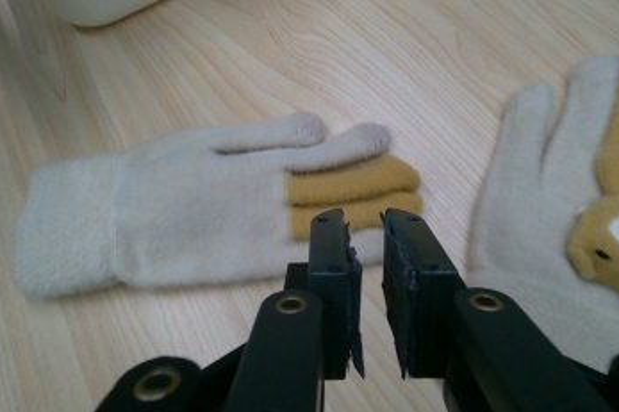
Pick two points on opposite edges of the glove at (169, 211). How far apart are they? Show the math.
Real size ≈ 20.3 cm
Edges: (15, 235), (415, 175)
Size in pixels = √((415 − 15)² + (235 − 175)²) = 404 px
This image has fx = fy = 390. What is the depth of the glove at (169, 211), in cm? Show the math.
Distance = focal length × real size / size in pixels = 390 × 20.3 / 404 = 19.6 cm
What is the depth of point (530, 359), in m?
0.055
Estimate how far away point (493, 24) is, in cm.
24.5
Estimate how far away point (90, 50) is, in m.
0.264
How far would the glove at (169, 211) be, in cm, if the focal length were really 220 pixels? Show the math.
Distance = focal length × real size / size in pixels = 220 × 20.3 / 404 = 11.1 cm
